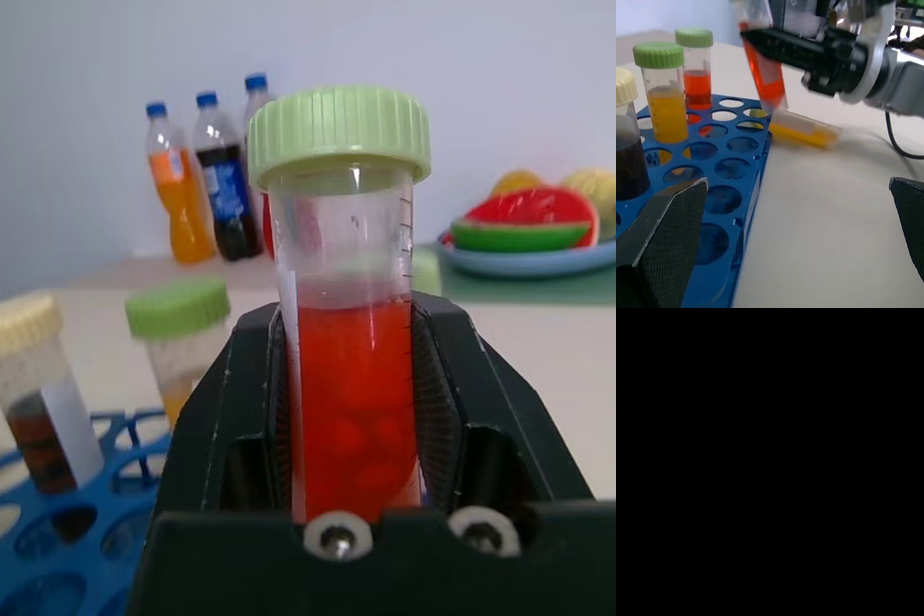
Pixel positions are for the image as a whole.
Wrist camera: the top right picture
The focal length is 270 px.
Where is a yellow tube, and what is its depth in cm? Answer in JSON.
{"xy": [802, 130], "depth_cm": 32.4}
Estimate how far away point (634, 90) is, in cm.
14.5
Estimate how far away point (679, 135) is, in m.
0.230
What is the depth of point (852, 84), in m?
0.261
